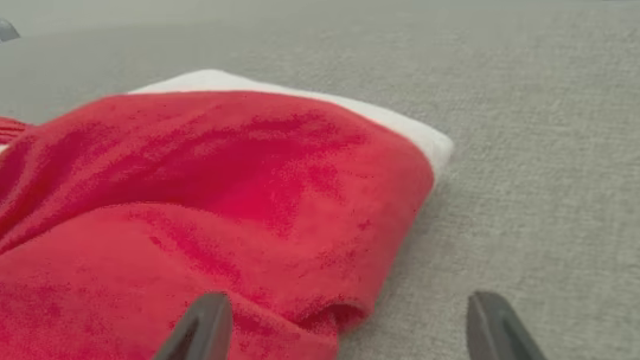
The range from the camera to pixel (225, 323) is 9.9 cm.
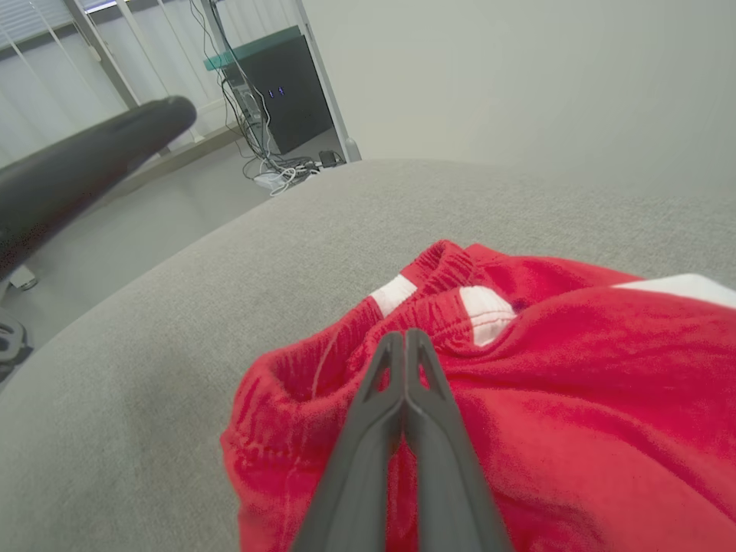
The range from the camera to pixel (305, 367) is 12.8 cm.
